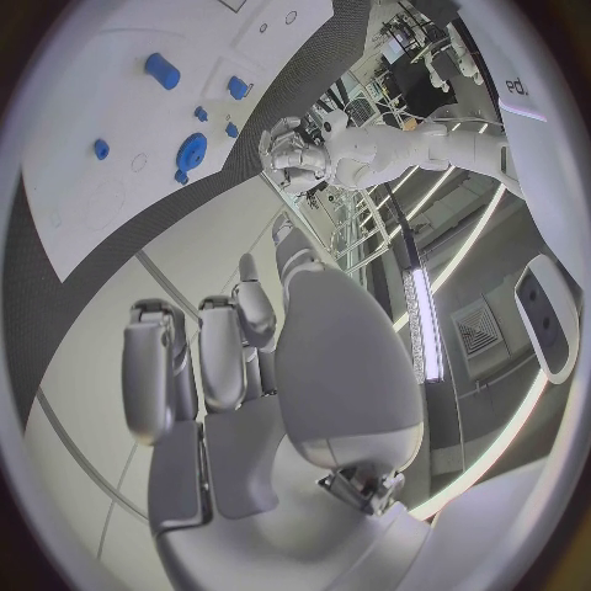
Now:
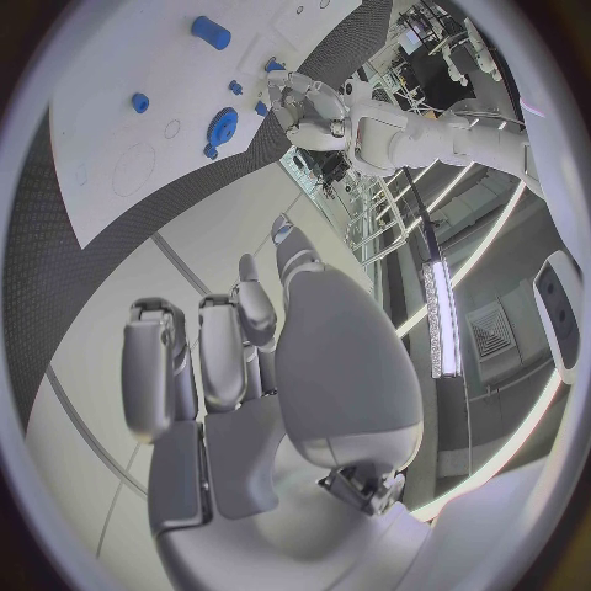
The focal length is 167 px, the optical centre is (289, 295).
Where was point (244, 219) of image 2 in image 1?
[226, 234]
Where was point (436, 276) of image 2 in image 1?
[416, 283]
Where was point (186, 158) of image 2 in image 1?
[157, 186]
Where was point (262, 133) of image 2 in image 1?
[237, 152]
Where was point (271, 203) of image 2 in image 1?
[253, 216]
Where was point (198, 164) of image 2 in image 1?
[170, 190]
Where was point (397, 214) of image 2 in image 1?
[378, 222]
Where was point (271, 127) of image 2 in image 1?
[246, 145]
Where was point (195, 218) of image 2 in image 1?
[176, 234]
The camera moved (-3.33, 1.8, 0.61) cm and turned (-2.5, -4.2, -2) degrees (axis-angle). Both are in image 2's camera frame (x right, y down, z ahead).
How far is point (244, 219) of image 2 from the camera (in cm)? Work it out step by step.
In image 1: (226, 234)
Lens distortion: too large to triangulate
Depth ≈ 106.0 cm
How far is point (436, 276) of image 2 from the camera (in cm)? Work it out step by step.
In image 1: (416, 283)
Lens distortion: too large to triangulate
Depth ≈ 51.6 cm
